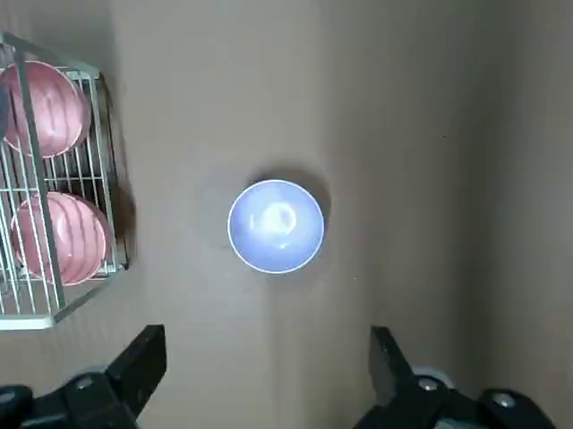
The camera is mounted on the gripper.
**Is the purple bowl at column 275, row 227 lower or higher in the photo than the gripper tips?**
Higher.

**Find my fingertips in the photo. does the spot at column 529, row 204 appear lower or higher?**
Higher.

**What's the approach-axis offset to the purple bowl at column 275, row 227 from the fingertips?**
~14.8 in.

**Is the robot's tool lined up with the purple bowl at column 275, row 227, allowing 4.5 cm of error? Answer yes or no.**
Yes.

